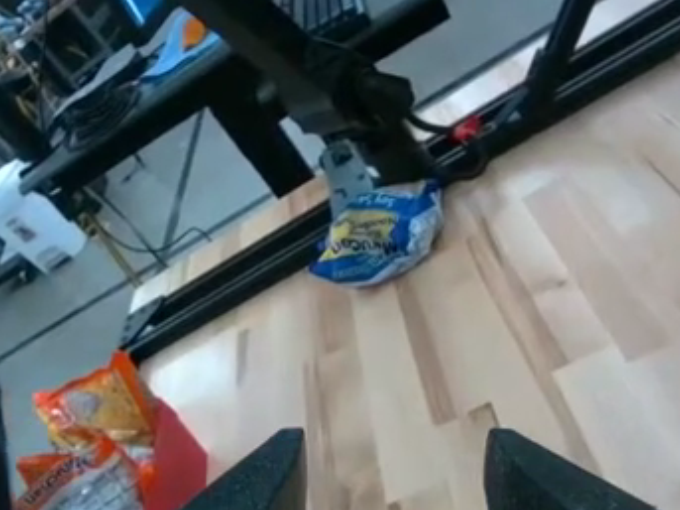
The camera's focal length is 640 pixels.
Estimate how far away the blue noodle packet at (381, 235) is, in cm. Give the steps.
Physical span ~ 11.2 cm
Edge pixels: (320, 246), (441, 225)
Span in pixels = sqrt((441 - 320)**2 + (246 - 225)**2) = 123 px
Distance from the camera = focal length * physical span / span in pixels = 640 * 11.2 / 123 = 58.3 cm
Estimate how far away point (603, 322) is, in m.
0.43
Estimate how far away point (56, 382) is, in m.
3.10
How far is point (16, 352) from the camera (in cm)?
365.1
